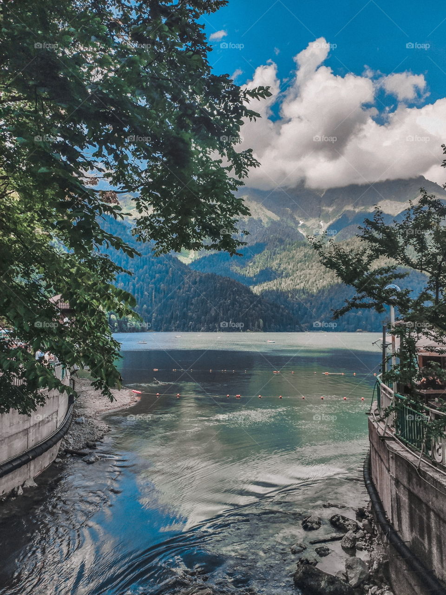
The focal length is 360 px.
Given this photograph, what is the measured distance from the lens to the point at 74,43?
8.23 meters

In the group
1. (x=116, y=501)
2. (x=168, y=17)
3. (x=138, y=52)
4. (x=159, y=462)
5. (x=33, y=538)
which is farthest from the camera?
(x=159, y=462)

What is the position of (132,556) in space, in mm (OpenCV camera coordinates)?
(-3377, 9631, 13430)

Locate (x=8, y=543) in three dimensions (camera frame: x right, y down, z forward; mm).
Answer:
(-7846, 8983, 13188)

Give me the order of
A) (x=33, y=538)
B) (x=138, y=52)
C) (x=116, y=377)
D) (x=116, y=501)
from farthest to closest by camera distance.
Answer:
(x=116, y=501)
(x=33, y=538)
(x=138, y=52)
(x=116, y=377)

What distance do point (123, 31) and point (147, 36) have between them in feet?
6.81

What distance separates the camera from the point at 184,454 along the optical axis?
25.0m

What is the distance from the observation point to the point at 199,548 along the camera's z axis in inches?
546

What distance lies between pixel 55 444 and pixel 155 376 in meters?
46.2

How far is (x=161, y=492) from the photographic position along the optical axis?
1919 centimetres

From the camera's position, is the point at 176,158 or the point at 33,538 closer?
the point at 176,158

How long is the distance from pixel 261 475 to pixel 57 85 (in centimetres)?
2138

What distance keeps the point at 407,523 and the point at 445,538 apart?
103 inches

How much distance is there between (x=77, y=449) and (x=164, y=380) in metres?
37.6

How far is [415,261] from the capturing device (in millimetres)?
10148

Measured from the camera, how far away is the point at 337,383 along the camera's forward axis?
194 ft

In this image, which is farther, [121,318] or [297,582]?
[297,582]

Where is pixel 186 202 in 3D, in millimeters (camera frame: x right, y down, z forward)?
(-838, -2145, 8195)

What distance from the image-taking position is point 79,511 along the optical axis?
635 inches

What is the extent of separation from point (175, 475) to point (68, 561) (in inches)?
362

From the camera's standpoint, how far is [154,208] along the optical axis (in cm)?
969

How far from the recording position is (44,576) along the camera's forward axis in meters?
11.8
